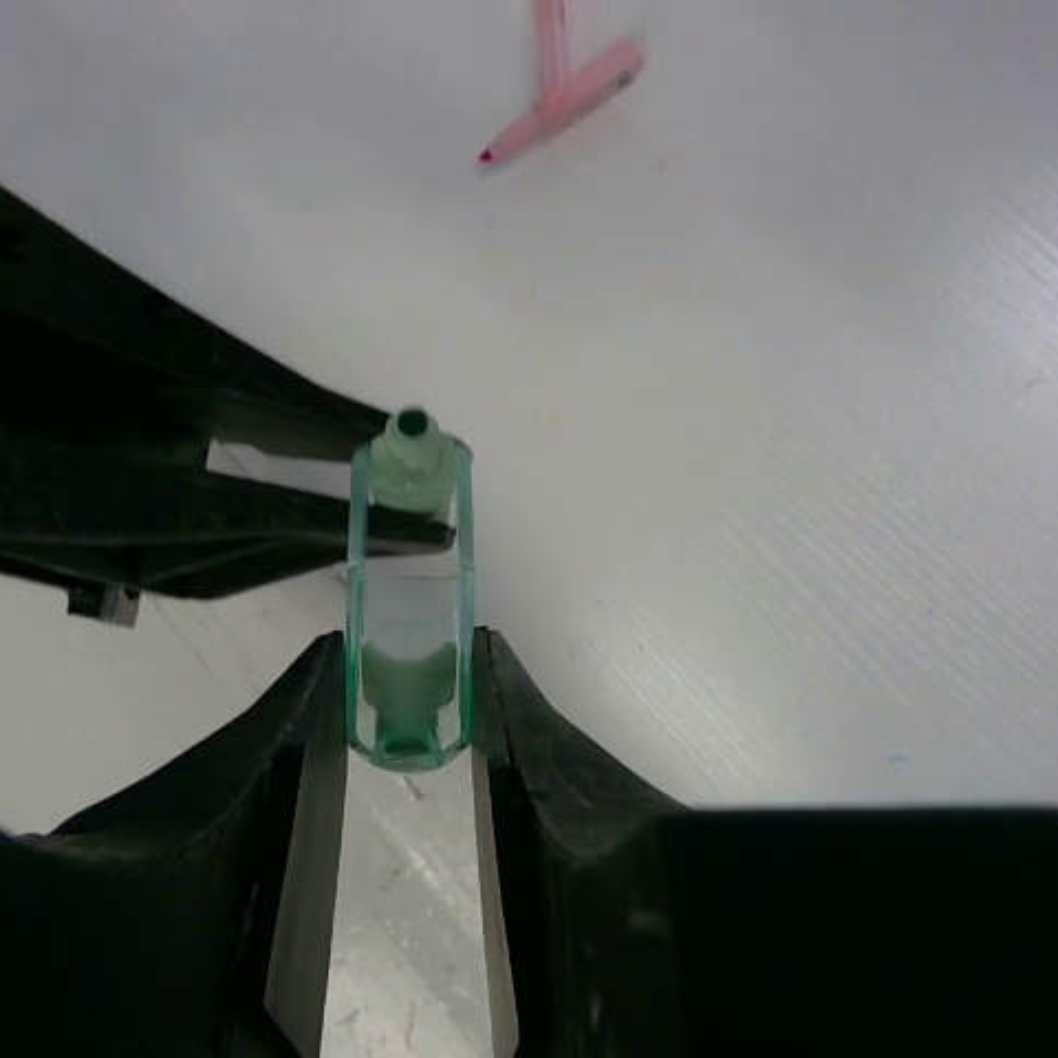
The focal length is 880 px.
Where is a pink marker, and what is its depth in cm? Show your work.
Pixel: (618, 65)
Edge pixels: (483, 162), (641, 49)
Size in pixels = sqrt((641 - 483)^2 + (162 - 49)^2) = 194 px
Actual size ≈ 8.1 cm
Distance = focal length * actual size / size in pixels = 880 * 8.1 / 194 = 36.7 cm
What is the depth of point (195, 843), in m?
0.063
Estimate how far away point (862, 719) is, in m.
0.377
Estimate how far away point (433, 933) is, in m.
0.477
